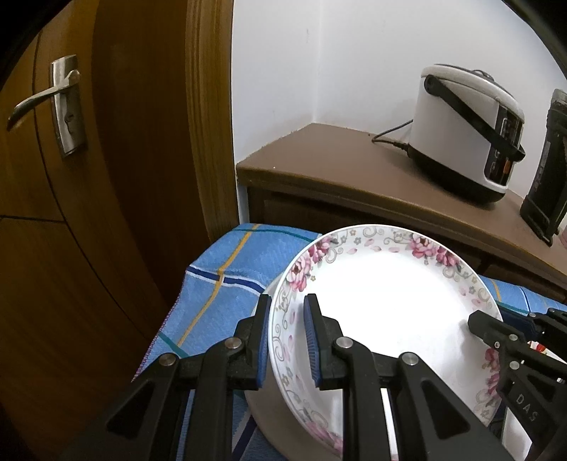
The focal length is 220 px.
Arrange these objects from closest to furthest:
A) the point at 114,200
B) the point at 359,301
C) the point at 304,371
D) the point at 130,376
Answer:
the point at 304,371 < the point at 359,301 < the point at 114,200 < the point at 130,376

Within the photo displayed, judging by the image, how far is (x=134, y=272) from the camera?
361 mm

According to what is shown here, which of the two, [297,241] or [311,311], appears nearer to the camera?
[311,311]

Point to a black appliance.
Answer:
(546,170)

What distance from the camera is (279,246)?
0.717ft

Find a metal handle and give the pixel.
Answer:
(64,106)

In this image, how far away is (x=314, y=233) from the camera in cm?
24.0

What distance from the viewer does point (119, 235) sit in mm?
311

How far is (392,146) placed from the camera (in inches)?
16.72

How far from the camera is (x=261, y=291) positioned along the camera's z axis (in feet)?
0.567

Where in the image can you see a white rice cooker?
[464,135]

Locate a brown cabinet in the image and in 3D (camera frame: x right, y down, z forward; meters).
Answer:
[337, 167], at (0.070, -0.105, 0.278)

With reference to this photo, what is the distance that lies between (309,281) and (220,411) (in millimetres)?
103

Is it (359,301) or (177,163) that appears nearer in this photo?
(359,301)

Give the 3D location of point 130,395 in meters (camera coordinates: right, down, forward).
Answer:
(-0.051, 0.049, 0.044)

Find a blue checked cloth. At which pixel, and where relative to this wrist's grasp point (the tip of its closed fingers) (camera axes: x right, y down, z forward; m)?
(227,284), offset (-0.052, 0.001, 0.057)

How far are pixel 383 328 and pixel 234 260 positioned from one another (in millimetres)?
148

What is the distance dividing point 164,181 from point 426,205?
308 mm

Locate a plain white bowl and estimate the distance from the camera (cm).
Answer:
(269, 408), 9.6 cm

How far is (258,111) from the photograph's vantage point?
0.876 feet

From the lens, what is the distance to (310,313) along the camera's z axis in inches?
3.99

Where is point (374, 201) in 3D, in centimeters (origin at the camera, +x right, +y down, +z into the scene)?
(10.3, -5.0, 23.3)

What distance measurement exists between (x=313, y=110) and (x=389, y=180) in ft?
1.284
